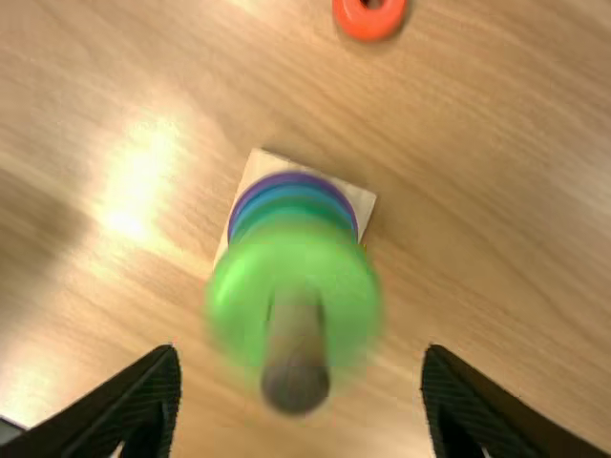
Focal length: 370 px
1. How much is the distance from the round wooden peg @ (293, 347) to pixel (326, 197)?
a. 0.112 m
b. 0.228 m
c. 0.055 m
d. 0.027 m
a.
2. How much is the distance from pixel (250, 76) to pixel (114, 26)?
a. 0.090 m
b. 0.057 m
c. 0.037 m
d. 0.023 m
a.
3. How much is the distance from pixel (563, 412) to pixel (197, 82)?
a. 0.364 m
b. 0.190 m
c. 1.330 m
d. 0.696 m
a.
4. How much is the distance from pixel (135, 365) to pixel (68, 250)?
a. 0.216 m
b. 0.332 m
a.
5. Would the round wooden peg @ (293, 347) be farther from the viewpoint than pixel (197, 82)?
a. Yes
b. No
b.
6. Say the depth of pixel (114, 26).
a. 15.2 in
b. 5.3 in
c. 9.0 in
c.
